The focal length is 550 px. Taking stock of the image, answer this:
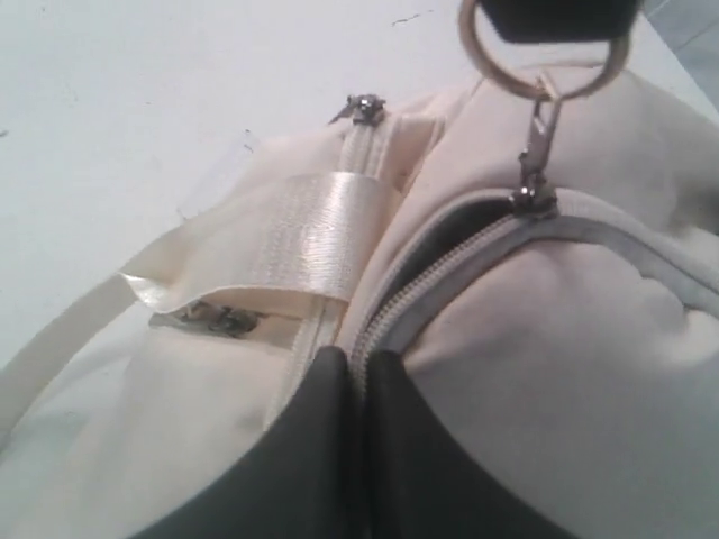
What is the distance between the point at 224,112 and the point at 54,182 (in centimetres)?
10.3

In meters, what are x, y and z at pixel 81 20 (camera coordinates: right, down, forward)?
(-0.165, -0.134, 0.334)

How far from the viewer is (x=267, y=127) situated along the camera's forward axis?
1.138ft

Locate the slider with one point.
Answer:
[533, 200]

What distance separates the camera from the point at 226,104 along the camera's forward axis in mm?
343

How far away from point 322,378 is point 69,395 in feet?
0.670

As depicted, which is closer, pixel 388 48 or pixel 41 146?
pixel 41 146

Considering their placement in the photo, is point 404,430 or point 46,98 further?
point 46,98

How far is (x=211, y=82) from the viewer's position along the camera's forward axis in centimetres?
34.6

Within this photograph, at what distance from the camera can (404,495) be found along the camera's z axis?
0.068 meters

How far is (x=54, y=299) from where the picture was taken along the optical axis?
268mm

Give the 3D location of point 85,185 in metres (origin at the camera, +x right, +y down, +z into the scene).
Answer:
(-0.143, -0.031, 0.294)

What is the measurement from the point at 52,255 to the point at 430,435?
25.1 cm

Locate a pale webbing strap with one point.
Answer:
(299, 241)

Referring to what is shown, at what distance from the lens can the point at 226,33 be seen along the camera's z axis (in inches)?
14.39

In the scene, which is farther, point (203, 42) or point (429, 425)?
point (203, 42)

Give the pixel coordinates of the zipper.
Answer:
(438,275)

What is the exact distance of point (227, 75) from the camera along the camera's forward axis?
35.2 centimetres

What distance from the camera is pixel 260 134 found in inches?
13.48

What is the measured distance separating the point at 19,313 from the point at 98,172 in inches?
3.27
